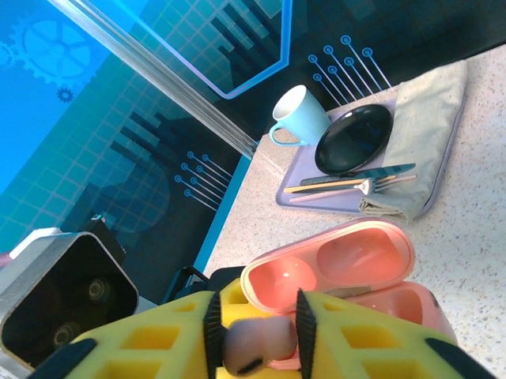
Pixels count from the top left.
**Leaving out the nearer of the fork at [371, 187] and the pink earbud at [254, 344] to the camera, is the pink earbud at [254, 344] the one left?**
No.

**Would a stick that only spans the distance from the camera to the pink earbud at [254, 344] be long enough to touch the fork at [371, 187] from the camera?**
No.

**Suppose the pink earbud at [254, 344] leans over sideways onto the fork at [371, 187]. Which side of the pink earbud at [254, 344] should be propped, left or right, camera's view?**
Right.

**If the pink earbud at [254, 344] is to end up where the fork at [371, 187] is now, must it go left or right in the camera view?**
Right.

